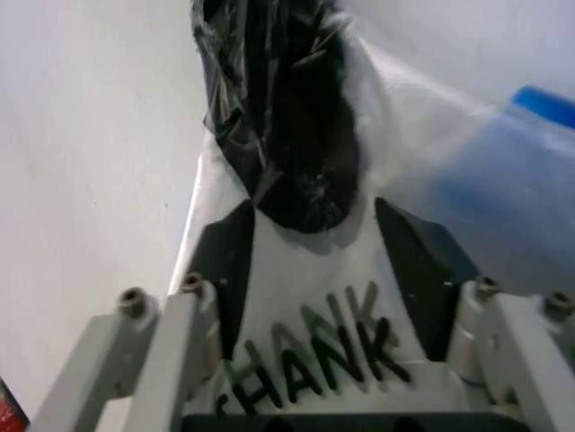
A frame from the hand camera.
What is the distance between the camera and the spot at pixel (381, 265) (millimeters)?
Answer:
143 millimeters.
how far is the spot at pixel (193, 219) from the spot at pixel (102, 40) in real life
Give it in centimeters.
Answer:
11 centimeters.
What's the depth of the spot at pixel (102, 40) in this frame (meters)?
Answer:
0.21 meters.
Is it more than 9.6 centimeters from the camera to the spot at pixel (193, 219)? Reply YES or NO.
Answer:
YES.
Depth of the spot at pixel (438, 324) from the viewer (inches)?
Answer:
3 inches.
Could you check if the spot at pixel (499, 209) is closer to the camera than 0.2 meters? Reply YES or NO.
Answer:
YES.
